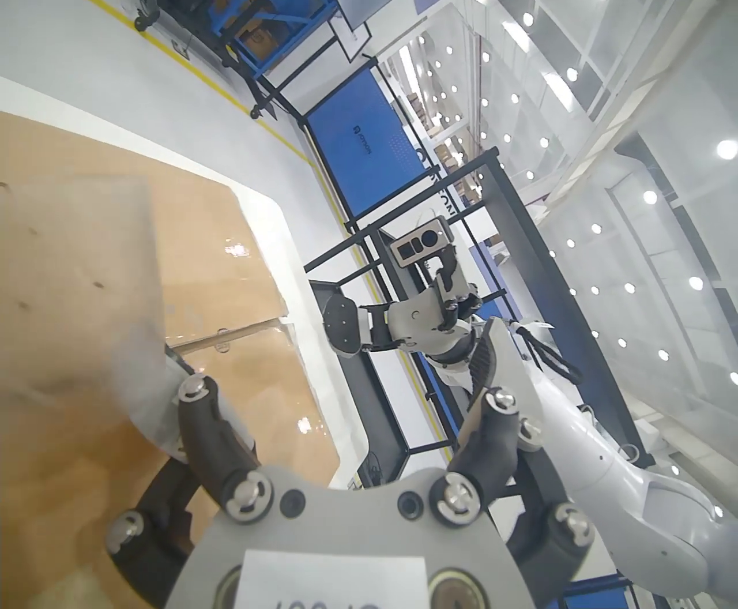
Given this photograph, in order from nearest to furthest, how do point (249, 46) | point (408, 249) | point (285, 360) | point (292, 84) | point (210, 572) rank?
point (210, 572)
point (285, 360)
point (408, 249)
point (249, 46)
point (292, 84)

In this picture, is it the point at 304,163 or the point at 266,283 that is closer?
the point at 266,283

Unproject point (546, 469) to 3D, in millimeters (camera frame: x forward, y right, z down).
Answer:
(75, 55, 46)

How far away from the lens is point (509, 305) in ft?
8.581

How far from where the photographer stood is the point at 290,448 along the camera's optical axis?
16.7 centimetres

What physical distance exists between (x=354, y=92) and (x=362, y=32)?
79.9 cm

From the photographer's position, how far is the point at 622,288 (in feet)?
14.102

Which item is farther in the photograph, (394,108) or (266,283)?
(394,108)

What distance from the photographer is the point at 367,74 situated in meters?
3.059

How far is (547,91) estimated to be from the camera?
3691 mm

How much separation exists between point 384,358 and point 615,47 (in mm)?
4499

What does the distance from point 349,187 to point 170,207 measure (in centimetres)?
336.7

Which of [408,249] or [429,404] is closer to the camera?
[408,249]

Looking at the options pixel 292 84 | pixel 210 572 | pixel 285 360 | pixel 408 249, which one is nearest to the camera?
pixel 210 572

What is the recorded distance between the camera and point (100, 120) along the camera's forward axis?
1.026 ft

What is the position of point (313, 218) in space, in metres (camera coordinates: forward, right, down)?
(2.527, -0.361, -0.833)

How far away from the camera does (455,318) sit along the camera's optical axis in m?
0.226

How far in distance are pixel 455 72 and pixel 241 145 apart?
4.151 meters

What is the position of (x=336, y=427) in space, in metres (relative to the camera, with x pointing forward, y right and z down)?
(0.505, -0.030, 0.217)

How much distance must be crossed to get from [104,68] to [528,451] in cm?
197.1

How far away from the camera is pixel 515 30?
3358mm

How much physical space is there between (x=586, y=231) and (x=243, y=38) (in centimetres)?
564.8

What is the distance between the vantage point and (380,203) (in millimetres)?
3061
